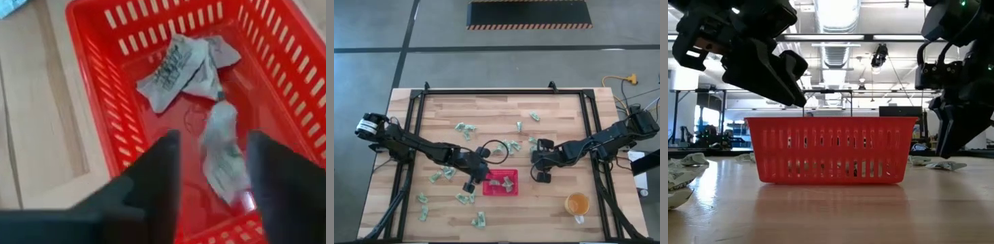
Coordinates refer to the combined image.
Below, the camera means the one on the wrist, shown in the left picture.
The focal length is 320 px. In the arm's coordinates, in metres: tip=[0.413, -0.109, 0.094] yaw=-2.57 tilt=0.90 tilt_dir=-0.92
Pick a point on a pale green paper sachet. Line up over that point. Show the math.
Pale green paper sachet: at (221, 148)
Where the gripper would land: (219, 196)
Gap right in the image ≈ 0.002 m
Gap up in the image ≈ 0.026 m
Image right, in the arm's axes = (cos(yaw), sin(yaw)) = (cos(-2.57), sin(-2.57)) = (-0.841, -0.541)
Image up, in the arm's axes = (-sin(yaw), cos(yaw)) = (0.541, -0.841)
Move = gap right · image right + gap up · image up = 0.002 · (-0.841, -0.541) + 0.026 · (0.541, -0.841) = (0.012, -0.023) m
Target = tip + move = (0.413, -0.109) + (0.012, -0.023) = (0.425, -0.132) m
Length of the move = √(0.012² + (-0.023)²) = 0.026 m
Lined up already (within 0.02 m)? 0.026 ≥ 0.02, so no
